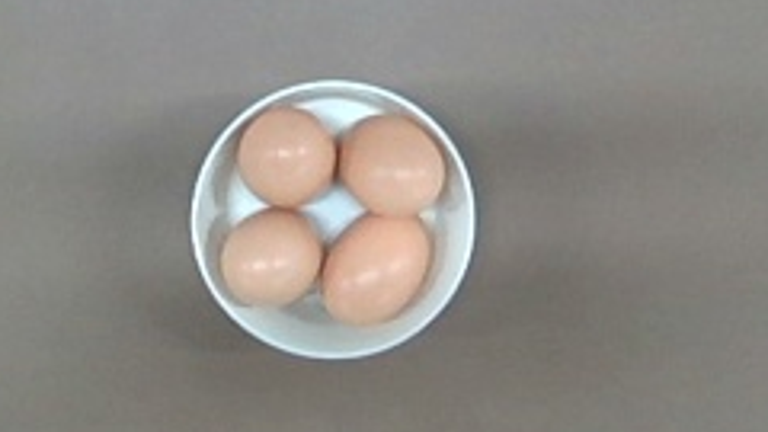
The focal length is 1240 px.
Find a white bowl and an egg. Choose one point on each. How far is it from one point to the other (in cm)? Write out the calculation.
White bowl: pixel (296, 328), depth ~ 53.1 cm
Egg: pixel (376, 270), depth ~ 51.9 cm
Offset across the image ~ 4.3 cm
Depth offset = 53.1 - 51.9 = 1.2 cm
Total distance = sqrt(offset across the image**2 + depth offset**2) = sqrt(4.3**2 + 1.2**2) = 4.5 cm
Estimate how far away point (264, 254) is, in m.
0.52
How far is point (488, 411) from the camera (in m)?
0.58
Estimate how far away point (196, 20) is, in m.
0.56
